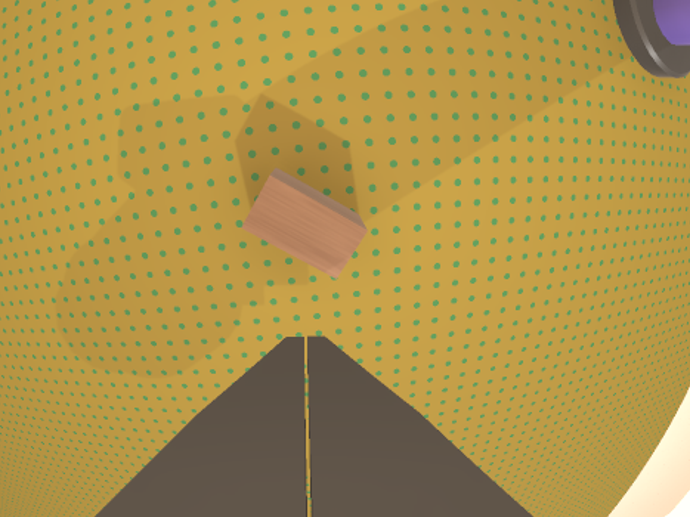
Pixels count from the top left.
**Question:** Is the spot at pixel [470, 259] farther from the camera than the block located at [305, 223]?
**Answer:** Yes

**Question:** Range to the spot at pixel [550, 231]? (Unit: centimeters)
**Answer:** 21.5 cm

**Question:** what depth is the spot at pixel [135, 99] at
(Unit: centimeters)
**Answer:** 16.4 cm

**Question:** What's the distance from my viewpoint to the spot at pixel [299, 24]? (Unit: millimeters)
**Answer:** 161 mm

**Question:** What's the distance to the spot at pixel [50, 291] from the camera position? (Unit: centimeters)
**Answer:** 19.7 cm

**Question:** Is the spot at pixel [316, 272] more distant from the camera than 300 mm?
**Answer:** No

